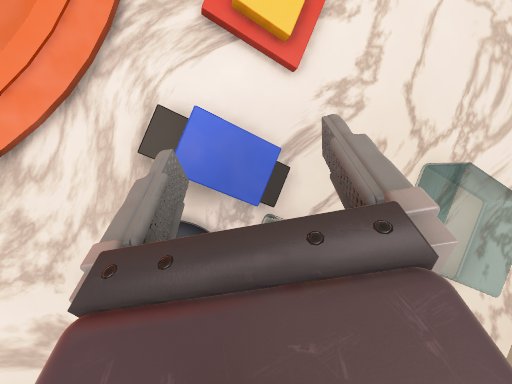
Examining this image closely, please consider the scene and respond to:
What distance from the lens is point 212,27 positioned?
291mm

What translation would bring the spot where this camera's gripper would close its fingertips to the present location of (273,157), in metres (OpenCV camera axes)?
(0.023, -0.011, 0.096)

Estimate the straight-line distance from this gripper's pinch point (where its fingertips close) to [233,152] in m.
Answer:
0.086

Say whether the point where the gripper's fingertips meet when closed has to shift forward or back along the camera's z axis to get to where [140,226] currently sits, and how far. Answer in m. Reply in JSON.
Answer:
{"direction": "back", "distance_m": 0.054}

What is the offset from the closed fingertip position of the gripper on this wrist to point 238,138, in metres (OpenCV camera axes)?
(-0.014, -0.028, 0.083)

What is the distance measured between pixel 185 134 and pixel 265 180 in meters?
0.094

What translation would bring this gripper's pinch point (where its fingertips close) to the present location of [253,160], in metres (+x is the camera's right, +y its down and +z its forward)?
(0.002, -0.007, 0.090)

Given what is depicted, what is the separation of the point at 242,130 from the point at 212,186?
0.215 feet

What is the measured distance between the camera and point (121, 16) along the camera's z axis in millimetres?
262

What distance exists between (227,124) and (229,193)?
0.070 metres

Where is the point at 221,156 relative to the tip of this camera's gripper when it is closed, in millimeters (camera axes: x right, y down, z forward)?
(-31, -9, 80)

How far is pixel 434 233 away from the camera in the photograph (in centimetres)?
6.6

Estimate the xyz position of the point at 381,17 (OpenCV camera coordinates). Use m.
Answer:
(0.199, -0.277, 0.361)

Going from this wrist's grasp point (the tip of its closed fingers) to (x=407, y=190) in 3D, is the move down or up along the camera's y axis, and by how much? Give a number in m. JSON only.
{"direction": "down", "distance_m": 0.026}

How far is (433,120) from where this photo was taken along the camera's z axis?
0.413 metres

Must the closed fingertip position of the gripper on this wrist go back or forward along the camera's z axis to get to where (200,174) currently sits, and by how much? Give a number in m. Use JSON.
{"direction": "forward", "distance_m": 0.076}

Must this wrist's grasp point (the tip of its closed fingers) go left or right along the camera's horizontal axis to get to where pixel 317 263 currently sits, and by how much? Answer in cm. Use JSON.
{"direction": "right", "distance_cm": 1.9}

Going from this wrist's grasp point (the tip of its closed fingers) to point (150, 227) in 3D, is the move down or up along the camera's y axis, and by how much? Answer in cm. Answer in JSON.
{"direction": "down", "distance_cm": 4.3}

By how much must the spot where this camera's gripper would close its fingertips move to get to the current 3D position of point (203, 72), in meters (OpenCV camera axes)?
(-0.063, -0.127, 0.142)

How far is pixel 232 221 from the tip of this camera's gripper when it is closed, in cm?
18.8
